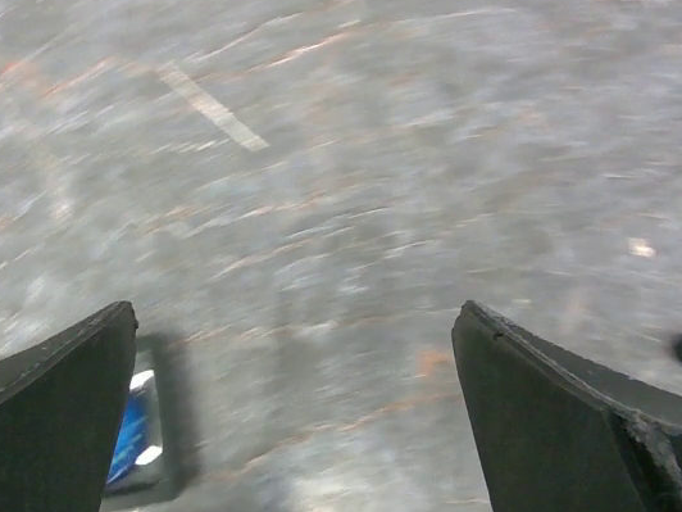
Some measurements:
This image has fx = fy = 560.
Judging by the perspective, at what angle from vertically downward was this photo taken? approx. 15°
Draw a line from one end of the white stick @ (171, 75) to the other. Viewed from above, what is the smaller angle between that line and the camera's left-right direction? approx. 40°
